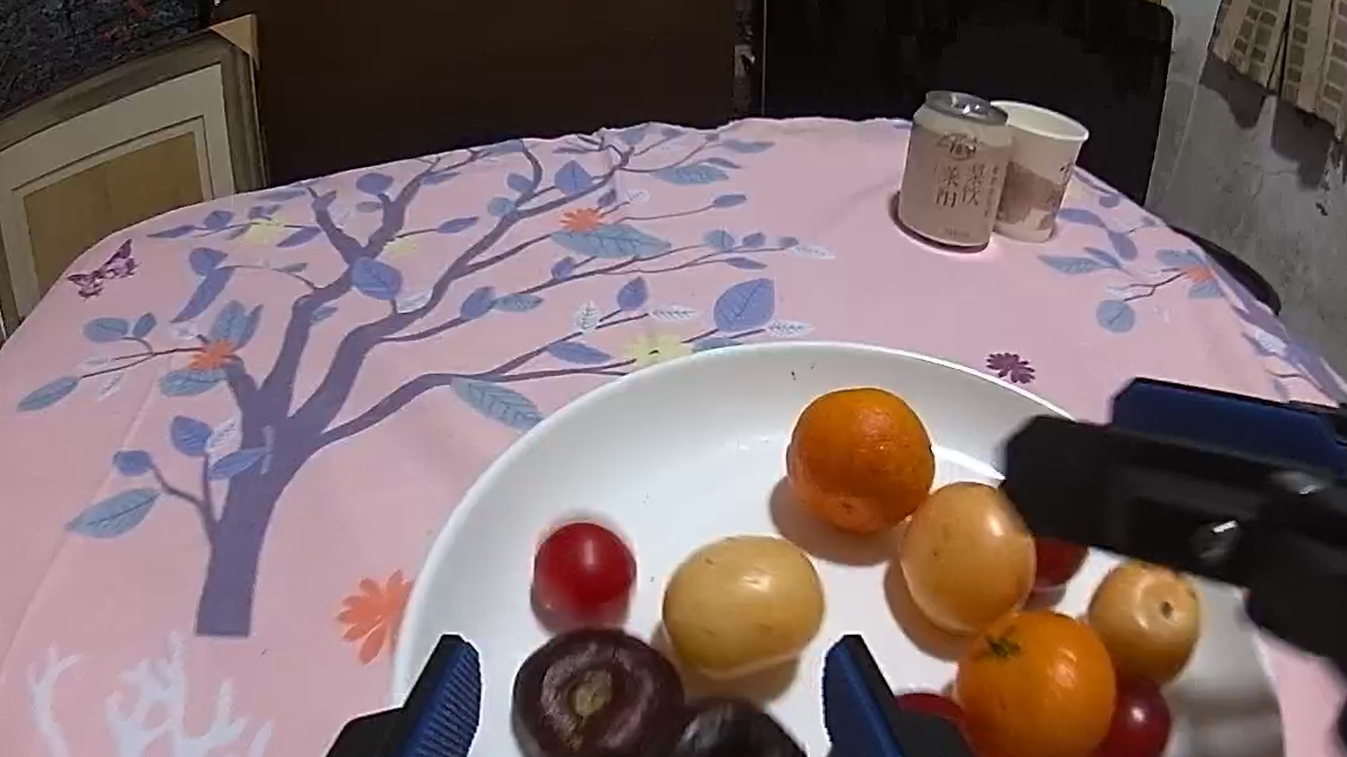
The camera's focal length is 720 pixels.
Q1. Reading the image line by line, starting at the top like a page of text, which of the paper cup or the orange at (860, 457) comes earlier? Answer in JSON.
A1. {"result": "the paper cup"}

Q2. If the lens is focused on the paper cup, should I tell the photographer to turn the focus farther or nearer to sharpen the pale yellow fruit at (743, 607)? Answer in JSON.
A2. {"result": "nearer"}

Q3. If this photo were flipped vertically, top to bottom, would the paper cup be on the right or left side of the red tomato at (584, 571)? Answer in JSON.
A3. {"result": "right"}

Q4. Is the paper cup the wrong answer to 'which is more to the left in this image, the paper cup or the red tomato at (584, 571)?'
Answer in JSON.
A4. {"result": "yes"}

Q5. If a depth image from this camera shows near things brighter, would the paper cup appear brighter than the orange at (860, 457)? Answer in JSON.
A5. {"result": "no"}

